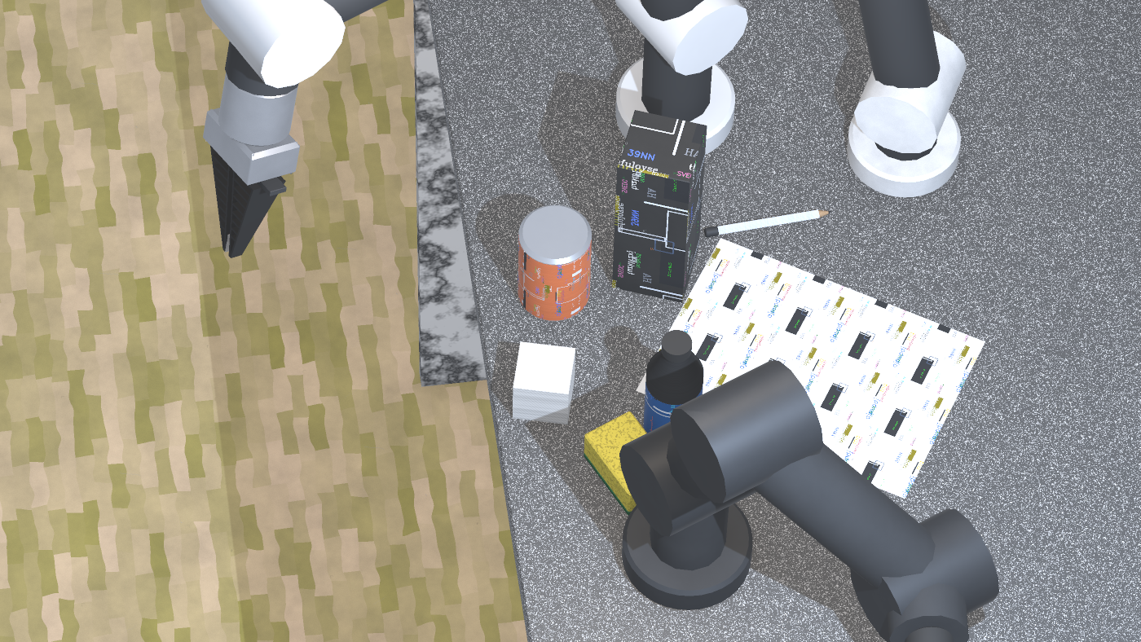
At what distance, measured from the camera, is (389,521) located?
5.876 meters

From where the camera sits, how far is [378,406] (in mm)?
5967

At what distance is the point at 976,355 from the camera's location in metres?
5.026

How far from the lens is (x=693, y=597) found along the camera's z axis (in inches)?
190.11

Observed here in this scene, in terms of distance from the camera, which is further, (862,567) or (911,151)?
(911,151)

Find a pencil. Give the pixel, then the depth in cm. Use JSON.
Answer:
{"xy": [764, 222], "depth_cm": 510.4}

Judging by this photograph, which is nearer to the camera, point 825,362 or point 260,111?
point 260,111

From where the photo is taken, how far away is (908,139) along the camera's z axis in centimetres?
506.0

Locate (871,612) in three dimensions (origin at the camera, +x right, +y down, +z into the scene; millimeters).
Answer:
(289, 279, 4719)

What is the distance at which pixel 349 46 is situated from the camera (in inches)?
246.91

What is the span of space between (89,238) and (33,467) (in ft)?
1.114

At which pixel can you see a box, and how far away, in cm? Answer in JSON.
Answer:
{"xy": [658, 205], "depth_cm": 492.5}

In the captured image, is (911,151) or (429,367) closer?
(911,151)

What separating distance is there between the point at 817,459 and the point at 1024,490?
0.430 m

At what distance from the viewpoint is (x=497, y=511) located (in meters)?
5.887

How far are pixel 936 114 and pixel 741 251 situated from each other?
25.0 centimetres

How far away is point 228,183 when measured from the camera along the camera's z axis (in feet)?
15.694

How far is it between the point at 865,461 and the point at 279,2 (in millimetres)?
795

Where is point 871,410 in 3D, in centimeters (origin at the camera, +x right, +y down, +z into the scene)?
(30.5, 9.0, 498.7)
